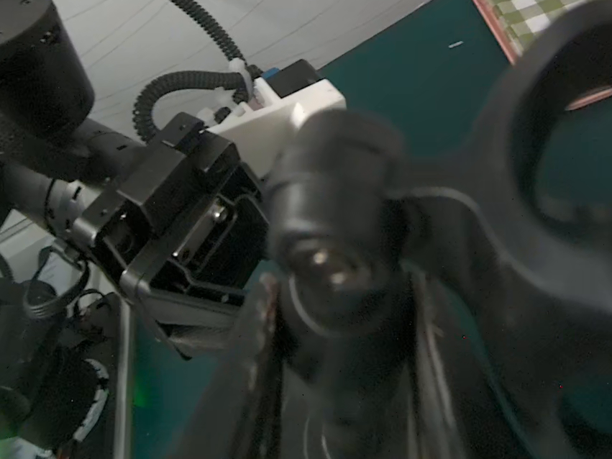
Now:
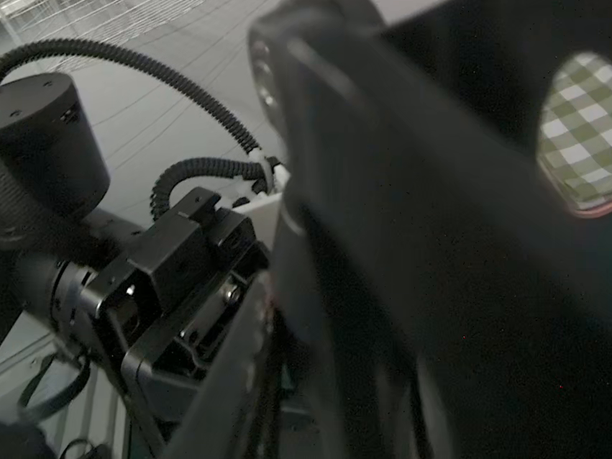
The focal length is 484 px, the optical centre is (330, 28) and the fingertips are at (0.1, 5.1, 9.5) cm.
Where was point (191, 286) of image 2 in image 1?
[181, 208]
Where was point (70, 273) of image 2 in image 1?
[60, 187]
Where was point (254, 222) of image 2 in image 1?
[238, 146]
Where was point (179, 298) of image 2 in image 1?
[169, 220]
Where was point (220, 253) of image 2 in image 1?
[207, 178]
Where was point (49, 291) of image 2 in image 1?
[42, 199]
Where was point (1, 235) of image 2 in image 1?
out of view
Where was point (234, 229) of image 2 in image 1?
[219, 156]
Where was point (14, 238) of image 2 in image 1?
[1, 152]
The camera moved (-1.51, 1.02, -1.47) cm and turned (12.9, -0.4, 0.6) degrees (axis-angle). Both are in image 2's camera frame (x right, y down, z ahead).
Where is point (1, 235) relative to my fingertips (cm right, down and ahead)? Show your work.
Same point in image 1: out of view, so can't triangulate
Depth by eye ≈ 22.6 cm
Right of the camera ≈ -15.4 cm
Down from the camera ≈ 9.1 cm
Offset = (right, down, depth) - fingertips = (-15.4, 9.1, 22.6) - (0.1, 5.1, 9.5) = (-15.5, 4.0, 13.1) cm
Between the fingers? no
